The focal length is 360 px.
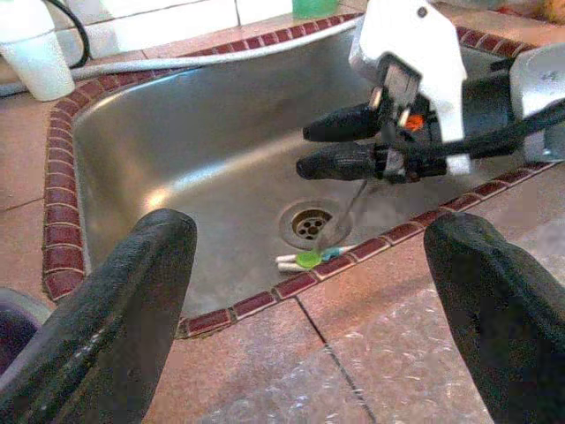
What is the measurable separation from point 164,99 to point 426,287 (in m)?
0.349

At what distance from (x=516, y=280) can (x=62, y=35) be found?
47.7 centimetres

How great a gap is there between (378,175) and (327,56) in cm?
28.0

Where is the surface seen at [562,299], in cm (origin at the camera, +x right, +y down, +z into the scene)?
(5.0, 1.6, 6.3)

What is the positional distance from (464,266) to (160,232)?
72 mm

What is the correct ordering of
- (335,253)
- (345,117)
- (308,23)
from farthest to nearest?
(308,23) → (335,253) → (345,117)

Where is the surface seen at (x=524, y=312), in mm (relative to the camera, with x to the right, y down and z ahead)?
(44, 18, 64)

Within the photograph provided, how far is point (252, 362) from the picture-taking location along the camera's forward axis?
130 millimetres

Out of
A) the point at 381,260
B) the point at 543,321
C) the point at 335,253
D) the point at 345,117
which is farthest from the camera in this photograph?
the point at 335,253

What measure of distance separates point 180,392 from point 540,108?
199 millimetres

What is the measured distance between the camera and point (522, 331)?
2.56 inches

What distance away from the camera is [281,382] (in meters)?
0.124

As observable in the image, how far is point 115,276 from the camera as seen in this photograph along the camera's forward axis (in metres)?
0.067

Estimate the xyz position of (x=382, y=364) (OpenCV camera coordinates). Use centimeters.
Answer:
(3.5, 5.4, 12.5)

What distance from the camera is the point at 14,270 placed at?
17.8 centimetres

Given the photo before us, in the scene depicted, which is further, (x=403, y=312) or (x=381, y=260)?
(x=381, y=260)

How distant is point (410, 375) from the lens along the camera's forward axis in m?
0.121

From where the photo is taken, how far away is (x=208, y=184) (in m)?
0.459

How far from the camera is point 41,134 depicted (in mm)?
290

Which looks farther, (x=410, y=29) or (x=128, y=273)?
(x=410, y=29)

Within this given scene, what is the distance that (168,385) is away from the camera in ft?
0.417

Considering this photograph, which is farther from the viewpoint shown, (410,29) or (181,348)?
(410,29)

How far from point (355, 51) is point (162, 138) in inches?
11.59
